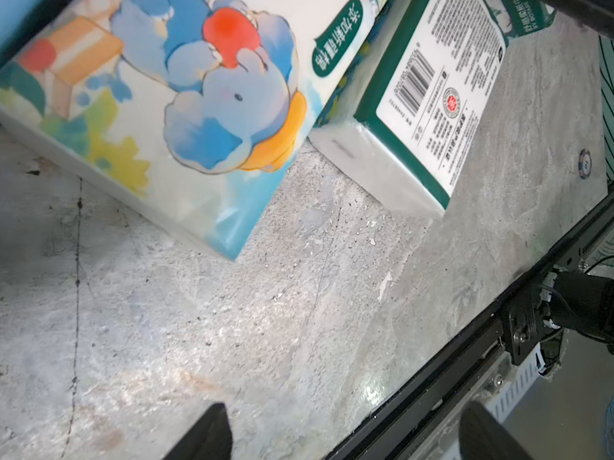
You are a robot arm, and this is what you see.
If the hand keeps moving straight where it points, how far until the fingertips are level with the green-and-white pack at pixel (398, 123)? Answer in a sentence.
The gripper's remaining advance to be level with the green-and-white pack at pixel (398, 123) is 12.9 cm.
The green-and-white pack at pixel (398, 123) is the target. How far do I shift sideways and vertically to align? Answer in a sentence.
For a straight-on approach to the green-and-white pack at pixel (398, 123), shift the end effector 2.9 cm right and 4.5 cm up.
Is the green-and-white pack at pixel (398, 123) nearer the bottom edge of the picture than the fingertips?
No.
